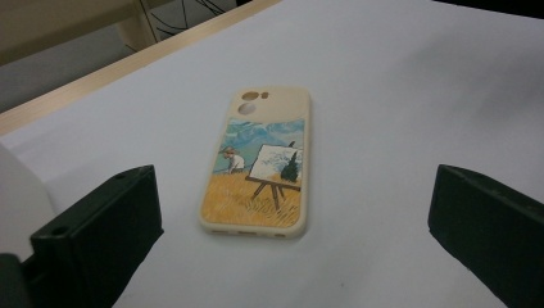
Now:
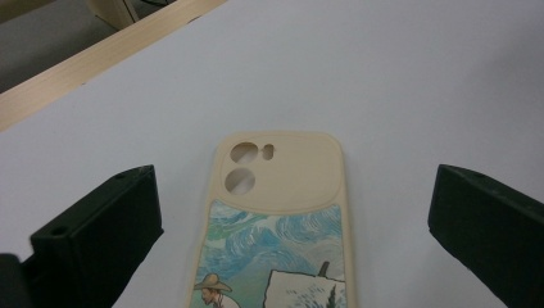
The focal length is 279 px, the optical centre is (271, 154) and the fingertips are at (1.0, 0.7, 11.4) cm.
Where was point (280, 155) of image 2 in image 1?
[272, 97]
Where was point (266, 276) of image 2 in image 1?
[259, 146]
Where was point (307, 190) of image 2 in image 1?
[286, 112]
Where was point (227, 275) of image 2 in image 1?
[237, 146]
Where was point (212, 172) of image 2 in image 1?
[230, 106]
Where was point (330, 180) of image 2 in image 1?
[300, 108]
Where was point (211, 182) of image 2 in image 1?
[229, 110]
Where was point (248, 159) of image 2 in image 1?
[252, 99]
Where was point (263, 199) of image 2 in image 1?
[260, 116]
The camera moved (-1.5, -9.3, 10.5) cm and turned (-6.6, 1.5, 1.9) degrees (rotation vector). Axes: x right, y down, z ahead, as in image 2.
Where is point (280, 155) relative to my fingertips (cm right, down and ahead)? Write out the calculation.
In image 1: (272, 97)
Lens distortion: small
Corrected for the turn = (272, 97) rotated by (6.6, -1.5, -1.9) degrees = (262, 63)
Disparity in y = 63 - 155 = -92 px
Pixels from centre = 63 - 154 = -91 px
Depth = (focal length * move down - pixels from centre * move ahead) / disparity = (279 * (-9.3) - (-91) * 10.5) / (-92) = (-2594.7 - (-955.5)) / (-92) = -1639.2 / (-92) = 17.8 cm
Right of the camera = (x - centre x) * depth / focal length = (280 - 271) * 17.8 / 279 = 0.6 cm
Down from the camera = (y - centre y) * depth / focal length = (155 - 154) * 17.8 / 279 = 0.1 cm
Offset = (right, down, depth) - fingertips = (0.6, 0.1, 17.8) - (1.0, 0.7, 11.4) = (-0.4, -0.6, 6.4) cm
Is that point where the fingertips would close? no
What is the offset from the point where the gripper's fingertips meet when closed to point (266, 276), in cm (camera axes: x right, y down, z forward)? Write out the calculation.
In image 1: (259, 146)
Lens distortion: small
Corrected for the turn = (259, 146) rotated by (6.6, -1.5, -1.9) degrees = (251, 114)
Disparity in y = 114 - 276 = -162 px
Pixels from centre = 114 - 154 = -40 px
Depth = (focal length * move down - pixels from centre * move ahead) / disparity = (279 * (-9.3) - (-40) * 10.5) / (-162) = (-2594.7 - (-420)) / (-162) = -2174.7 / (-162) = 13.4 cm
Right of the camera = (x - centre x) * depth / focal length = (266 - 271) * 13.4 / 279 = -0.2 cm
Down from the camera = (y - centre y) * depth / focal length = (276 - 154) * 13.4 / 279 = 5.9 cm
Offset = (right, down, depth) - fingertips = (-0.2, 5.9, 13.4) - (1.0, 0.7, 11.4) = (-1.2, 5.2, 2.0) cm
Is that point where the fingertips would close? no
